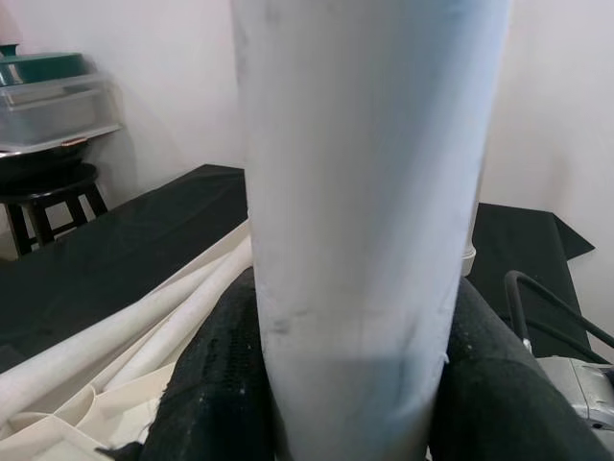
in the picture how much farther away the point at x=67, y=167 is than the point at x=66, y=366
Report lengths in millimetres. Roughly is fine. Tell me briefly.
Close to 539 millimetres.

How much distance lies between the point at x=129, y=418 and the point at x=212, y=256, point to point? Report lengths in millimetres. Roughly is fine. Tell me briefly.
Looks like 283 millimetres.

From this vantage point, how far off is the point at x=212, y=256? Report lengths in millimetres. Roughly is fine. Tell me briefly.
I'd say 584 millimetres.

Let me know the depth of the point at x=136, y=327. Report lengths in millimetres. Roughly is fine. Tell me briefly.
Its depth is about 425 millimetres.

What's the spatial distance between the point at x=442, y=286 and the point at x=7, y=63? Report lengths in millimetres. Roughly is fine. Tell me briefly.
Estimated: 1022 millimetres.

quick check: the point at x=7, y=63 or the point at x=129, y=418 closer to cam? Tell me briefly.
It's the point at x=129, y=418.

